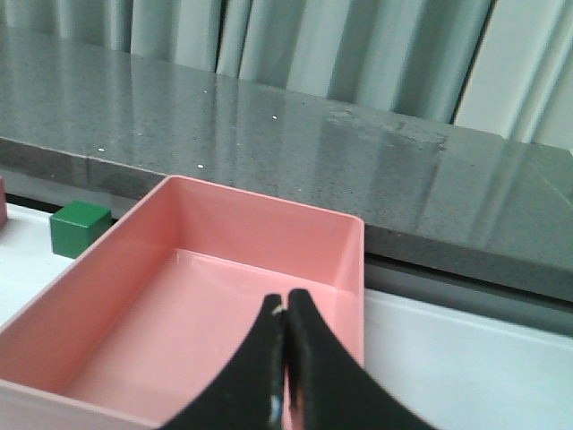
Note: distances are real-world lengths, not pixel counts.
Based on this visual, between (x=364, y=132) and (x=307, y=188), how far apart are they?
1.187 ft

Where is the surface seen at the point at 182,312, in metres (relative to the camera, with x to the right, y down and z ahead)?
(-0.115, 0.113, 0.467)

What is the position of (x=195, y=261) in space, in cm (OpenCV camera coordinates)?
(-11.9, 7.0, 55.2)

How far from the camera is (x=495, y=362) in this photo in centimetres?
49.1

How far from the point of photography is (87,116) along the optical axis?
0.688 meters

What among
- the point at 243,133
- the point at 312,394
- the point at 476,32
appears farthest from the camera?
the point at 476,32

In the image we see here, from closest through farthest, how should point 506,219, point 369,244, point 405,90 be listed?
point 369,244 < point 506,219 < point 405,90

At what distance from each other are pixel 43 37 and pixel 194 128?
28.18 inches

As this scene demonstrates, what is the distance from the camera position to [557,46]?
0.986 metres

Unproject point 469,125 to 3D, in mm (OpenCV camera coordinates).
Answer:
(454, -201, 1114)

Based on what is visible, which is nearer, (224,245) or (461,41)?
(224,245)

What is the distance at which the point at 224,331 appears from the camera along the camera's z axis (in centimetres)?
45.2

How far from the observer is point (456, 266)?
0.533 m

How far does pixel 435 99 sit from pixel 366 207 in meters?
0.667

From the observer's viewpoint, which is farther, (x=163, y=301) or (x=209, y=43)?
(x=209, y=43)

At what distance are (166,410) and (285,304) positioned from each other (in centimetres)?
13.4

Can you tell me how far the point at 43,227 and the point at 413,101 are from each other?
0.908 meters

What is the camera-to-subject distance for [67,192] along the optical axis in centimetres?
58.5

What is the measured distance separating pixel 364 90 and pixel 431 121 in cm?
19.2

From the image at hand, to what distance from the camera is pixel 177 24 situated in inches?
43.72

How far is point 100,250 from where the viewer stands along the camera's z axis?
393 mm

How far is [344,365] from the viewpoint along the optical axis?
7.9 centimetres

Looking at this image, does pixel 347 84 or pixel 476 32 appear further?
pixel 347 84
